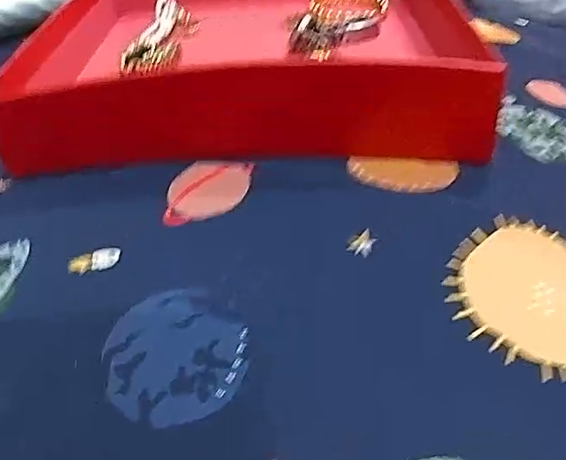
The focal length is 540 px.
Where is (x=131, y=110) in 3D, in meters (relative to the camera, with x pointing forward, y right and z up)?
(0.230, -0.063, 0.054)

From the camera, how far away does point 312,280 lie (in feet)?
0.627

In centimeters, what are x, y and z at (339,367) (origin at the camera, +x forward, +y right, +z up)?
(16.5, 1.8, -4.2)

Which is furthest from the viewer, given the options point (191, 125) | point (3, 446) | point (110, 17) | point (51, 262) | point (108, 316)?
point (110, 17)

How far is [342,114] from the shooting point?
22.8 cm

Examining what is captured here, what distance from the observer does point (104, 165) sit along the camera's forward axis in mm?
252

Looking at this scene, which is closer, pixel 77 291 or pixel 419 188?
pixel 77 291

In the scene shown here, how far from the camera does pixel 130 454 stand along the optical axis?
0.478 feet

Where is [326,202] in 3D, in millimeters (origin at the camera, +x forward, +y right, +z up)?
(221, 18, 12)

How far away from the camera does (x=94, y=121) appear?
234 millimetres

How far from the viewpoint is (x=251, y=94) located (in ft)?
0.733

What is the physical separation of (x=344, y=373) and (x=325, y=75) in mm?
118

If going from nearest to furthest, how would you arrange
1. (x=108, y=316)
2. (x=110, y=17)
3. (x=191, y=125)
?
(x=108, y=316)
(x=191, y=125)
(x=110, y=17)

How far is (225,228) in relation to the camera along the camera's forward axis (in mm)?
213

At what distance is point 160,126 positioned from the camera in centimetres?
23.5

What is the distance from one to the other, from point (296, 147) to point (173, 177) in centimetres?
5.7

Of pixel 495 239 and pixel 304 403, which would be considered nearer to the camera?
pixel 304 403

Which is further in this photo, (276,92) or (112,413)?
(276,92)

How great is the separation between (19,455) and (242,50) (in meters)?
0.278

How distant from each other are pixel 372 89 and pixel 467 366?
11.4 cm

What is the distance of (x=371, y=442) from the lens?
0.481ft

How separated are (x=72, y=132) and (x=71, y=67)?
0.391 ft

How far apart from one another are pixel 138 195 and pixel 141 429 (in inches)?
4.46
